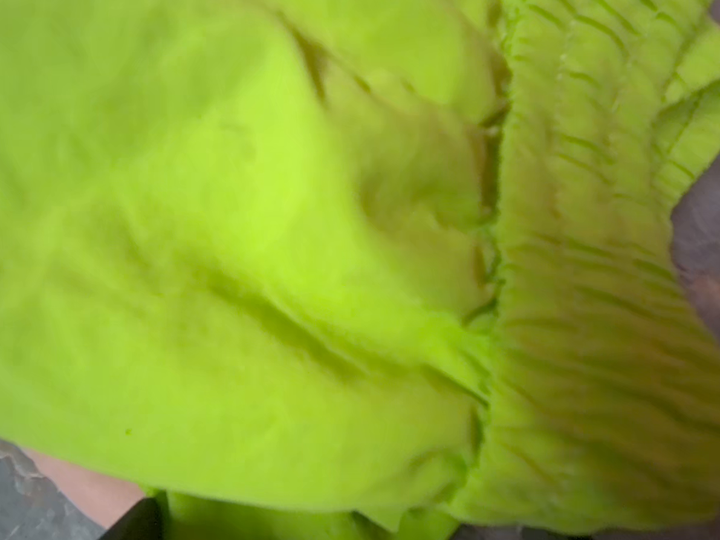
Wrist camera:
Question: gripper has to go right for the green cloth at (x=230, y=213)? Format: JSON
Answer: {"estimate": false}

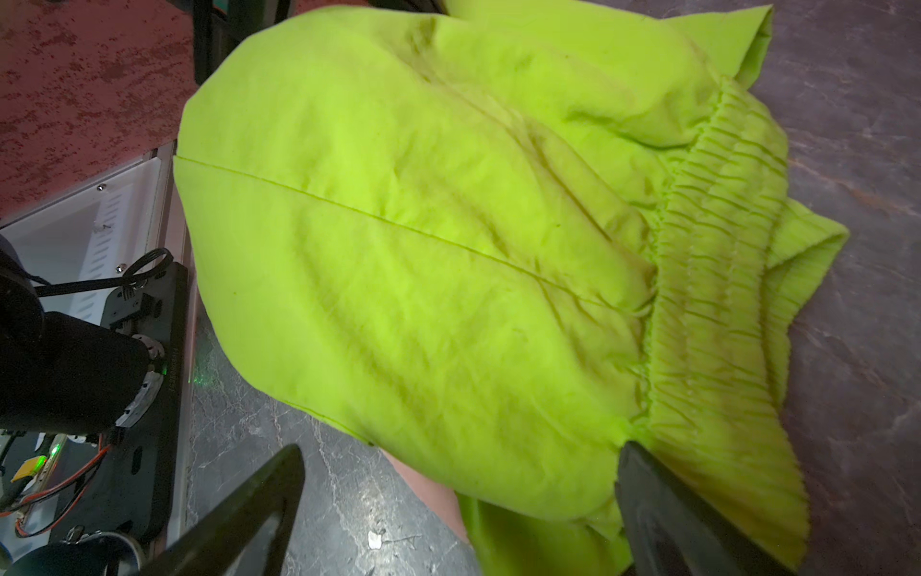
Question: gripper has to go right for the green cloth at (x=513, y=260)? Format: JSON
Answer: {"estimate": true}

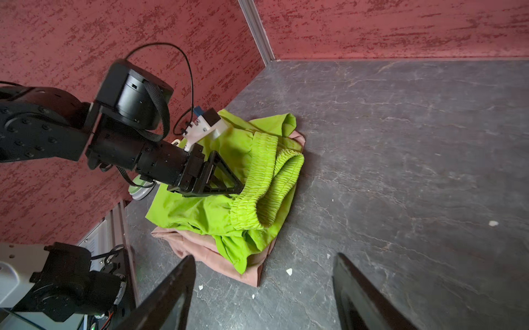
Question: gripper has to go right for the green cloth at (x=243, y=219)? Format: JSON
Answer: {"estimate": false}

